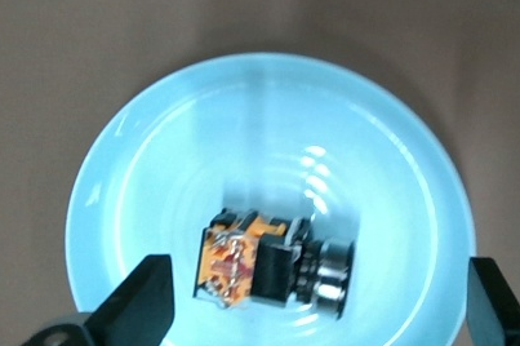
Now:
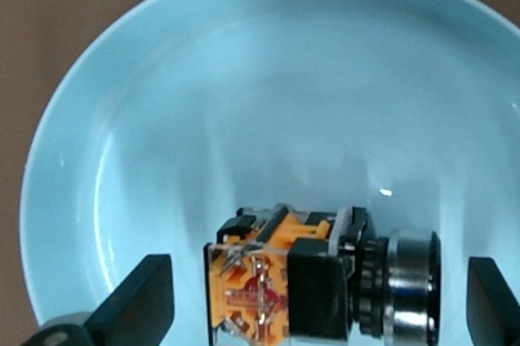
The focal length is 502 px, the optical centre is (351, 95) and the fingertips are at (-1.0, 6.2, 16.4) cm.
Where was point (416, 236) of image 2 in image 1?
[340, 242]
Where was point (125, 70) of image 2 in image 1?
[147, 122]
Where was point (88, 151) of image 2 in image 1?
[116, 176]
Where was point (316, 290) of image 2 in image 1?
[272, 267]
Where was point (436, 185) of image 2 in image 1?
[359, 211]
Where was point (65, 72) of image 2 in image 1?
[103, 127]
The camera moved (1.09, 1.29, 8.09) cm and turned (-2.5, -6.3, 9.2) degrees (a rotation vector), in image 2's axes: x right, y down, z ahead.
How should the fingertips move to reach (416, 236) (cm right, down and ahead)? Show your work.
Match in image 1: (340, 242)
Lens distortion: small
With the camera's turn undone = (340, 242) rotated by (2.5, 6.3, -9.2) degrees = (417, 215)
Parallax in y = 215 − 236 = -21 px
Pixels from centre = 215 − 95 = 120 px
Depth = (focal length × move down − pixels from centre × move ahead) ÷ parallax = (502 × 1.29 − 120 × 8.09) ÷ (-21) = (647.58 − 970.8) ÷ (-21) = -323.22 ÷ (-21) = 15.4 cm
Right of the camera = (x − centre x) × depth ÷ focal length = (416 − 351) × 15.4 ÷ 502 = 2.0 cm
Down from the camera = (y − centre y) × depth ÷ focal length = (236 − 95) × 15.4 ÷ 502 = 4.3 cm
From the fingertips = (right, down, depth) − fingertips = (2.0, 4.3, 15.4) − (-1.0, 6.2, 16.4) = (3.0, -1.9, -1.0) cm
Between the fingers? no
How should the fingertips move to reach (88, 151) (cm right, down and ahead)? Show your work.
Match in image 1: (116, 176)
Lens distortion: small
With the camera's turn undone = (116, 176) rotated by (2.5, 6.3, -9.2) degrees = (195, 181)
Parallax in x = 195 − 88 = 107 px
Pixels from centre = 195 − 351 = -156 px
Depth = (focal length × move right − pixels from centre × move ahead) ÷ parallax = (502 × 1.09 − (-156) × 8.09) ÷ 107 = (547.18 − (-1262.04)) ÷ 107 = 1809.22 ÷ 107 = 16.9 cm
Right of the camera = (x − centre x) × depth ÷ focal length = (88 − 351) × 16.9 ÷ 502 = -8.9 cm
Down from the camera = (y − centre y) × depth ÷ focal length = (151 − 95) × 16.9 ÷ 502 = 1.9 cm
From the fingertips = (right, down, depth) − fingertips = (-8.9, 1.9, 16.9) − (-1.0, 6.2, 16.4) = (-7.9, -4.3, 0.5) cm
Between the fingers? no
